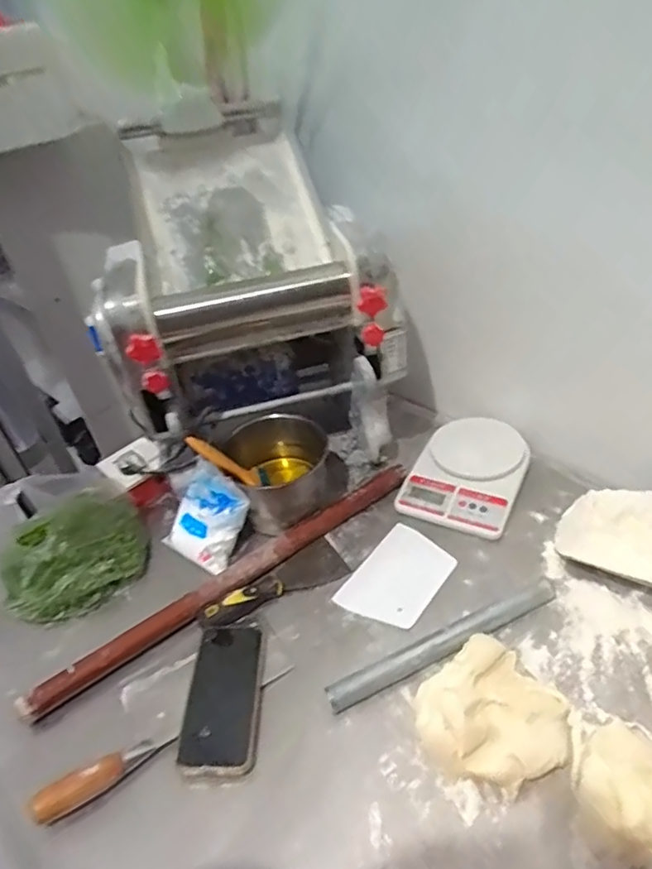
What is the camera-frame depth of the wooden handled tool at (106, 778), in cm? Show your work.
Edges: (30, 816), (177, 735)
Real size across the line of sight ~ 16.9 cm
Size in the image = sqrt((177 - 30)**2 + (816 - 735)**2) = 168 px
Focal length ~ 560 px
Depth = focal length * real size / size in the image = 560 * 16.9 / 168 = 56.3 cm
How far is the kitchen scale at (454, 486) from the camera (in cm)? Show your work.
Edges: (492, 418), (449, 528)
Real size across the line of sight ~ 17.5 cm
Size in the image = sqrt((492 - 449)**2 + (528 - 418)**2) = 118 px
Depth = focal length * real size / size in the image = 560 * 17.5 / 118 = 83.1 cm
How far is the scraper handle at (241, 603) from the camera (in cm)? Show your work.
Edges: (200, 626), (279, 580)
Real size across the line of sight ~ 11.7 cm
Size in the image = sqrt((279 - 200)**2 + (626 - 580)**2) = 91 px
Depth = focal length * real size / size in the image = 560 * 11.7 / 91 = 72.0 cm
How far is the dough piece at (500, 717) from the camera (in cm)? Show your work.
Edges: (441, 667), (547, 773)
Real size across the line of sight ~ 14.7 cm
Size in the image = sqrt((547 - 441)**2 + (773 - 667)**2) = 150 px
Depth = focal length * real size / size in the image = 560 * 14.7 / 150 = 54.9 cm
